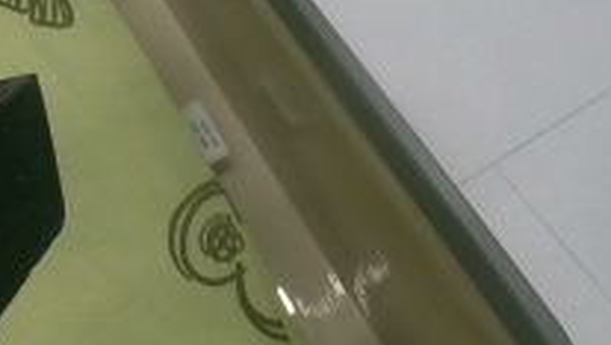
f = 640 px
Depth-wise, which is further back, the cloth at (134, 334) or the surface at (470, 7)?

the surface at (470, 7)

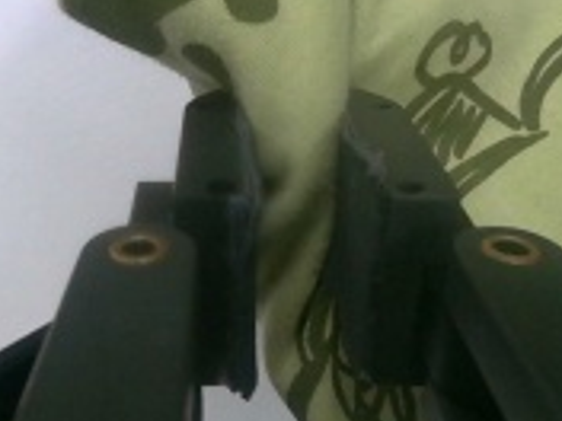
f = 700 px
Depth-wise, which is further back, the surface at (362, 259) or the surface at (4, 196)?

the surface at (4, 196)

